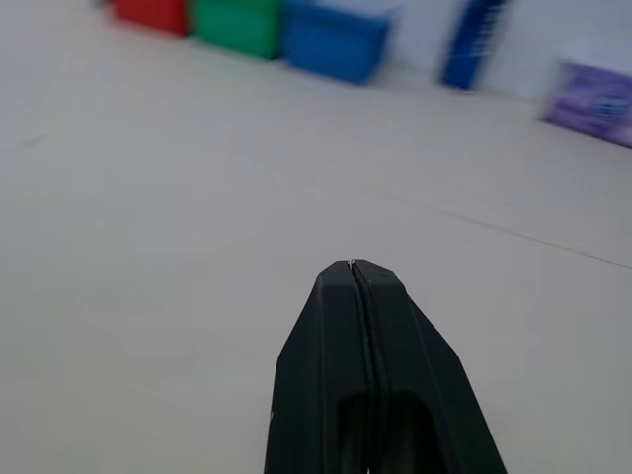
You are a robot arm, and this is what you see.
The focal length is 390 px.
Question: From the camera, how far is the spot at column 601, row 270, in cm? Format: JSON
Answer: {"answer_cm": 25}

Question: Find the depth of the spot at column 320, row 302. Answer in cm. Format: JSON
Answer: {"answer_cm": 7}

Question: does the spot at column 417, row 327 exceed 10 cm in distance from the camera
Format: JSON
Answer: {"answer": false}

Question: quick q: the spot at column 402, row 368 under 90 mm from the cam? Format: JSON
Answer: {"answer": true}

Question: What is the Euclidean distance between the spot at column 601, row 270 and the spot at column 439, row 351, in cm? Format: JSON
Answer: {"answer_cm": 25}

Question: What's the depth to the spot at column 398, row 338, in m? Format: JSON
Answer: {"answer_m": 0.06}

